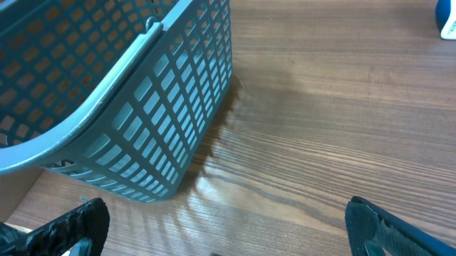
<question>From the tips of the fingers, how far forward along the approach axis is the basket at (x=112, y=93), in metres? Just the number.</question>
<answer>0.102</answer>
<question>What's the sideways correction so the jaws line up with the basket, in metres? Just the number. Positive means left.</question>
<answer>0.090</answer>
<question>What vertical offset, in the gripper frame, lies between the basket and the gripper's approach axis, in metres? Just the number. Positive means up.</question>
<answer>0.018</answer>
